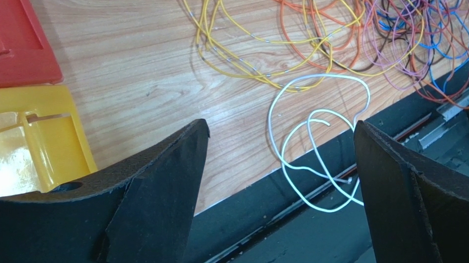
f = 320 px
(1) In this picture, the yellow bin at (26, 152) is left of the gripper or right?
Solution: left
